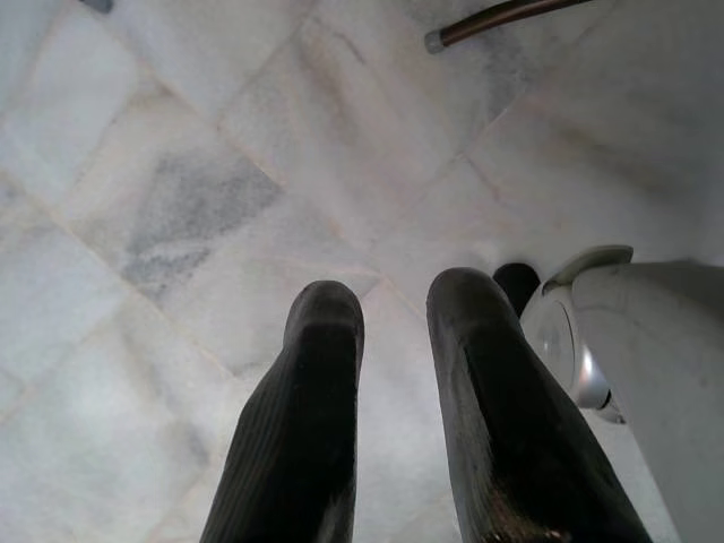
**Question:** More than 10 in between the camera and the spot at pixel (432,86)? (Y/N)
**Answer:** Y

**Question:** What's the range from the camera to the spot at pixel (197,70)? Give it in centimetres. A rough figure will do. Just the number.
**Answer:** 65

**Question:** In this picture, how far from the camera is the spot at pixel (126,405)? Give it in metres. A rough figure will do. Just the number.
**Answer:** 0.70

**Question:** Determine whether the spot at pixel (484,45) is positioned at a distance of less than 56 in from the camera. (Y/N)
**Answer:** Y

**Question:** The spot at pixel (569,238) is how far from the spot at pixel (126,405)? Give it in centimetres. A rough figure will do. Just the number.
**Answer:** 69

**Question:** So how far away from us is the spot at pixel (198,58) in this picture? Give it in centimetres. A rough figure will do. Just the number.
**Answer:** 65

